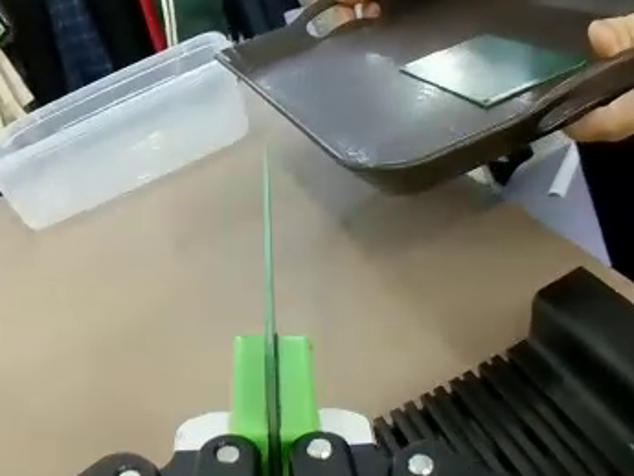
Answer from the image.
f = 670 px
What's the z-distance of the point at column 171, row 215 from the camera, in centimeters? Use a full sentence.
The camera sees the point at column 171, row 215 at a depth of 64.7 cm.
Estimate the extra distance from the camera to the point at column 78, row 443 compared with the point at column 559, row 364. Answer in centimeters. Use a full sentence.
The depth of the point at column 78, row 443 exceeds that of the point at column 559, row 364 by 9.4 cm.
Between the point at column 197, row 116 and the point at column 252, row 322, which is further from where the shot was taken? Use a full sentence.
For the point at column 252, row 322 versus the point at column 197, row 116, the deeper object is the point at column 197, row 116.
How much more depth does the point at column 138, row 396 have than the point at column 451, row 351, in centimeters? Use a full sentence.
The extra depth of the point at column 138, row 396 over the point at column 451, row 351 is 5.7 cm.
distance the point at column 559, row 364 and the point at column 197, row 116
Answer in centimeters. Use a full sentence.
The Euclidean distance from the point at column 559, row 364 to the point at column 197, row 116 measures 53.0 cm.
